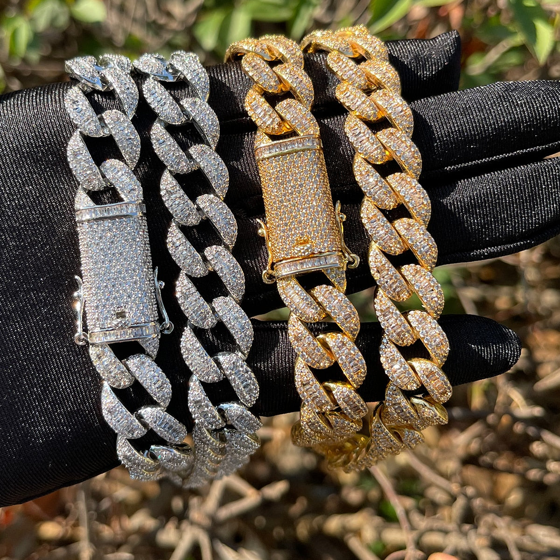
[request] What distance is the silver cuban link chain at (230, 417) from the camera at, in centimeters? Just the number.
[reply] 19.3
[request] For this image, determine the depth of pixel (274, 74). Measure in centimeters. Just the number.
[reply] 19.1
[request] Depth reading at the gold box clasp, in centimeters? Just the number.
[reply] 18.9
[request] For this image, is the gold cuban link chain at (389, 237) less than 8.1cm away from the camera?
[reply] No
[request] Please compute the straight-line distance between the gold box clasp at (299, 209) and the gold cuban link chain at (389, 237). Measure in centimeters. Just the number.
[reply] 2.2
